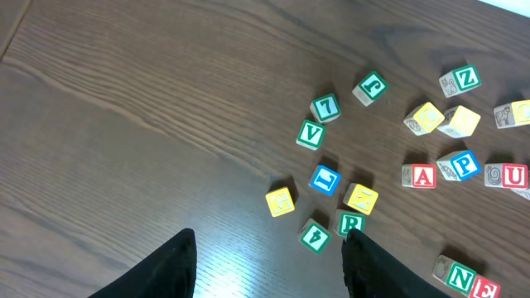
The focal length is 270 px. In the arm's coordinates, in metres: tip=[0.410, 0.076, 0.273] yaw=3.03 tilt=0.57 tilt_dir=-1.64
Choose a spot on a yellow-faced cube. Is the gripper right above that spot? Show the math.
Yellow-faced cube: at (280, 203)
Where the gripper would land: (271, 198)
Offset right in the image ≈ 0.011 m
Offset up in the image ≈ -0.006 m
Image right, in the arm's axes = (cos(yaw), sin(yaw)) = (cos(3.03), sin(3.03)) = (-0.994, 0.111)
Image up, in the arm's axes = (-sin(yaw), cos(yaw)) = (-0.111, -0.994)
Move = offset right * image right + offset up * image up = 0.011 * (-0.994, 0.111) + (-0.006) * (-0.111, -0.994) = (-0.010, 0.007) m
Goal = tip + move = (0.410, 0.076) + (-0.010, 0.007) = (0.400, 0.083) m
Length of the move = sqrt((-0.010)^2 + 0.007^2) = 0.012 m
Lined up (within 0.02 m)? 0.012 < 0.02, so yes
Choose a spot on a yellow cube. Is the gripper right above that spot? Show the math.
Yellow cube: at (459, 125)
Where the gripper would land: (271, 198)
Offset right in the image ≈ 0.237 m
Offset up in the image ≈ 0.093 m
Image right, in the arm's axes = (cos(yaw), sin(yaw)) = (cos(3.03), sin(3.03)) = (-0.994, 0.111)
Image up, in the arm's axes = (-sin(yaw), cos(yaw)) = (-0.111, -0.994)
Move = offset right * image right + offset up * image up = 0.237 * (-0.994, 0.111) + 0.093 * (-0.111, -0.994) = (-0.246, -0.066) m
Goal = tip + move = (0.410, 0.076) + (-0.246, -0.066) = (0.164, 0.010) m
Length of the move = sqrt((-0.246)^2 + (-0.066)^2) = 0.255 m
Lined up (within 0.02 m)? 0.255 >= 0.02, so no
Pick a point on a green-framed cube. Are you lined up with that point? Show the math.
Green-framed cube: at (325, 108)
Where the gripper would land: (271, 198)
Offset right in the image ≈ 0.068 m
Offset up in the image ≈ 0.116 m
Image right, in the arm's axes = (cos(yaw), sin(yaw)) = (cos(3.03), sin(3.03)) = (-0.994, 0.111)
Image up, in the arm's axes = (-sin(yaw), cos(yaw)) = (-0.111, -0.994)
Move = offset right * image right + offset up * image up = 0.068 * (-0.994, 0.111) + 0.116 * (-0.111, -0.994) = (-0.080, -0.108) m
Goal = tip + move = (0.410, 0.076) + (-0.080, -0.108) = (0.330, -0.032) m
Length of the move = sqrt((-0.080)^2 + (-0.108)^2) = 0.134 m
Lined up (within 0.02 m)? 0.134 >= 0.02, so no
